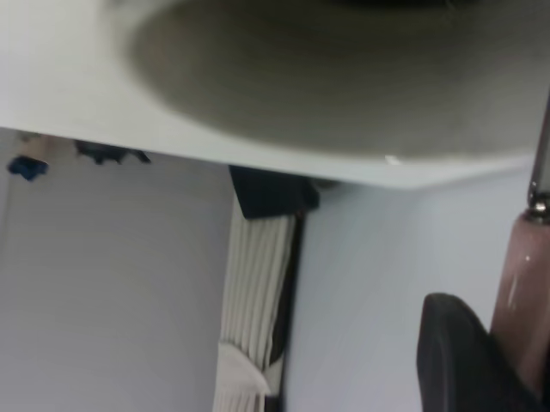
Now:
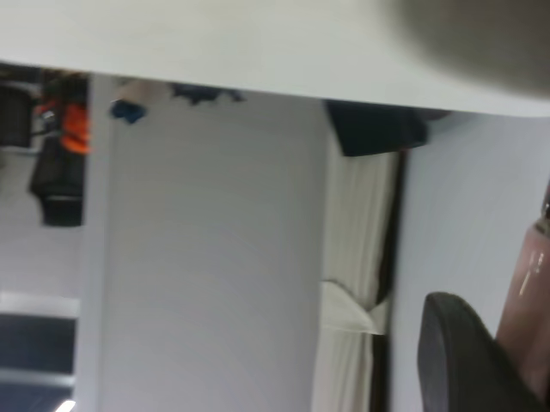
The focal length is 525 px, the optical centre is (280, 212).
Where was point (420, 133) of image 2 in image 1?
[313, 198]
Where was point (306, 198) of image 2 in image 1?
[208, 259]
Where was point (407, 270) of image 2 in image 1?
[300, 330]
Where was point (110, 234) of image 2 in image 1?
out of view
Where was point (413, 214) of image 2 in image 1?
[307, 275]
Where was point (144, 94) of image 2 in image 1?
[47, 151]
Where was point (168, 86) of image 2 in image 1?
[73, 144]
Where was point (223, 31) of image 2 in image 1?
[115, 93]
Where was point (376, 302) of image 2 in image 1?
[270, 363]
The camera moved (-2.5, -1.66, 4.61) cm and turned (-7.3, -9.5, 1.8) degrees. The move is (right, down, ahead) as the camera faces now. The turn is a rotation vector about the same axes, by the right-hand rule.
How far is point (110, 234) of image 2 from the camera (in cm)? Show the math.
Same point in image 1: out of view, so can't triangulate
Depth ≈ 141.5 cm
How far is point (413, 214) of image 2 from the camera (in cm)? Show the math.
Same point in image 1: (307, 275)
Lens distortion: small
With the camera's turn undone = (307, 275) rotated by (7.3, 9.5, -1.8) degrees = (396, 206)
Disparity in x = 396 − 413 = -17 px
Pixels from centre = 396 − 280 = 116 px
Depth = (focal length × move right − pixels from centre × move ahead) / disparity = (525 × (-2.5) − 116 × 4.61) / (-17) = (-1312.5 − 534.76) / (-17) = -1847.26 / (-17) = 108.7 cm
